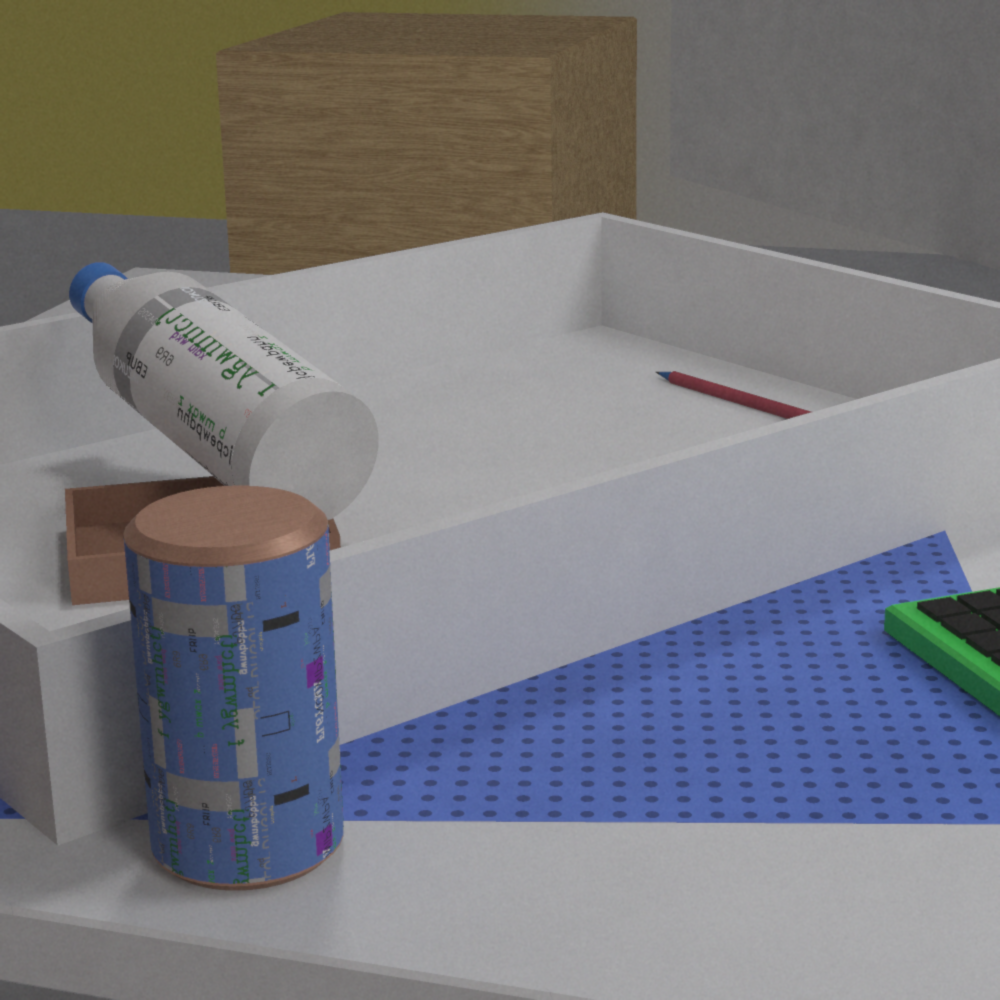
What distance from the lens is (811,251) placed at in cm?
527.7

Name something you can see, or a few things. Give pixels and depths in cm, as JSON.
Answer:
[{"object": "can", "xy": [236, 684], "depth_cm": 64.8}, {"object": "pen", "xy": [733, 395], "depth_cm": 116.7}]

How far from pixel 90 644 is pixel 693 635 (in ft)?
0.920

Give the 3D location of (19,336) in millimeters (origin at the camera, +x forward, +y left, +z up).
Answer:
(1080, 254, 86)

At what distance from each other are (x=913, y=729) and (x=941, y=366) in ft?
1.261

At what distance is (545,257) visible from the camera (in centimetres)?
129.4

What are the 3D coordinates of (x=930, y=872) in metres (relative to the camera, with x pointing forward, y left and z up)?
(0.680, -0.143, -0.124)

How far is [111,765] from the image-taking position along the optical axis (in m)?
0.714

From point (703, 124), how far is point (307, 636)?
5581mm

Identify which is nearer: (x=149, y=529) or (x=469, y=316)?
(x=149, y=529)

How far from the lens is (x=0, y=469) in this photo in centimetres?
108.5

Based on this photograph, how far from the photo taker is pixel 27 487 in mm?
1057

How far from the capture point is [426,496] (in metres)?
1.032

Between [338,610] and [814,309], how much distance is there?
20.15 inches

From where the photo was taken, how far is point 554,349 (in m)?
1.286

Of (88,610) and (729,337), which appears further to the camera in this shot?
(729,337)

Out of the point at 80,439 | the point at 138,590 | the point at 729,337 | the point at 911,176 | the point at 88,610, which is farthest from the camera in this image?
the point at 911,176

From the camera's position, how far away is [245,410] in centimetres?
90.6
